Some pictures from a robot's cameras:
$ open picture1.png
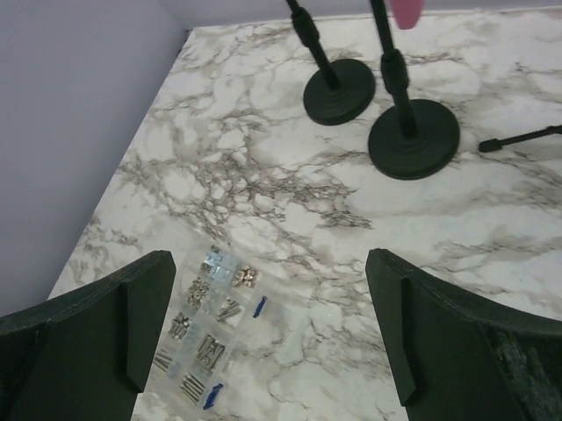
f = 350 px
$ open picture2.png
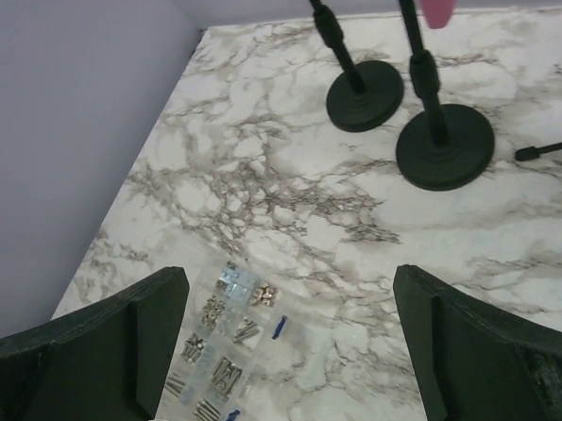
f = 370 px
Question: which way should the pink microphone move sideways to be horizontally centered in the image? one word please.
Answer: left

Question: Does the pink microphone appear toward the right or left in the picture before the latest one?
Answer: right

